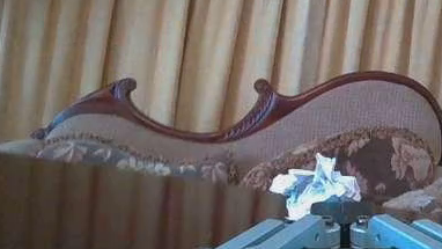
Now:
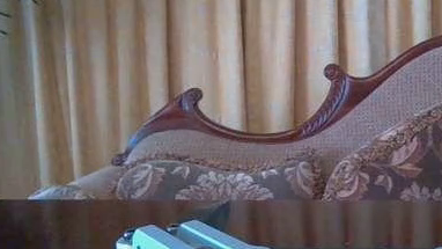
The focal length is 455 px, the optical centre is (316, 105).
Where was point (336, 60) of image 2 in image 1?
[268, 76]
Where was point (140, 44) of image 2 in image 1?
[82, 26]
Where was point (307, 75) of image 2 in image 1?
[239, 85]
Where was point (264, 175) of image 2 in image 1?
[182, 169]
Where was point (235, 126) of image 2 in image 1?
[162, 121]
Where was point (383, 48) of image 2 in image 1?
[313, 73]
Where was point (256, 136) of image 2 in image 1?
[181, 132]
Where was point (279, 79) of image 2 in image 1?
[213, 84]
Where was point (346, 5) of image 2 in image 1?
[287, 28]
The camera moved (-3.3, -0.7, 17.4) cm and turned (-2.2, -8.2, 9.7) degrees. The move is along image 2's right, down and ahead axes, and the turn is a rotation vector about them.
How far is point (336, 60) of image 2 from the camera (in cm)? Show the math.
In image 1: (268, 76)
Lens distortion: small
With the camera's turn undone = (268, 76) rotated by (2.2, 8.2, -9.7) degrees = (327, 62)
Shift in x = 327 - 336 = -9 px, too small to triangulate
Depth by eye ≈ 223.3 cm
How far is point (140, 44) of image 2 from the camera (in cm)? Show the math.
In image 1: (82, 26)
Lens distortion: small
With the camera's turn undone = (82, 26) rotated by (2.2, 8.2, -9.7) degrees = (147, 46)
Shift in x = 147 - 140 = 7 px, too small to triangulate
Depth by eye ≈ 234.9 cm
